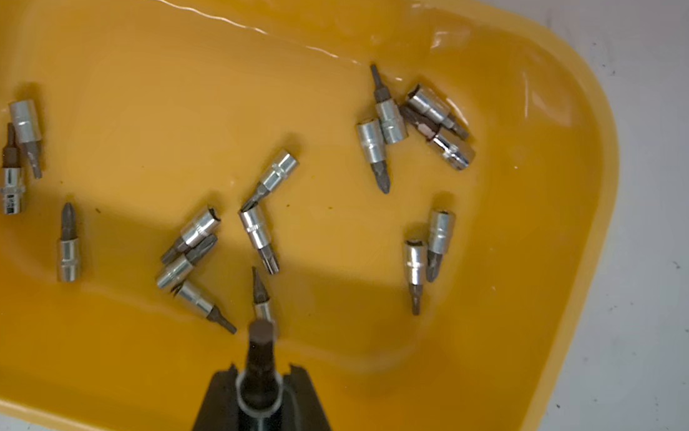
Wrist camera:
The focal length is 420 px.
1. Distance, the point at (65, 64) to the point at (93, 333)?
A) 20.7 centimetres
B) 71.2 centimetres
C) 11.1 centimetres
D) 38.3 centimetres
C
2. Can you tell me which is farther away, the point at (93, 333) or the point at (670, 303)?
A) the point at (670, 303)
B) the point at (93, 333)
A
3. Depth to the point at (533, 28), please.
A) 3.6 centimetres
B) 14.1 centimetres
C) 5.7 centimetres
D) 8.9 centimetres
B
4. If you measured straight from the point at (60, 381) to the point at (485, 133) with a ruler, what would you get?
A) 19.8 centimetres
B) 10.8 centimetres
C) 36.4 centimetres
A
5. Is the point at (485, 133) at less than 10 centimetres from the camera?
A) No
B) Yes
A
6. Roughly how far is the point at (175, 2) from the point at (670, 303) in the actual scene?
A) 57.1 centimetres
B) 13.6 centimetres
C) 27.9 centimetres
C
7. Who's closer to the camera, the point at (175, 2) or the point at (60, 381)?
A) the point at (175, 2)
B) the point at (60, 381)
B
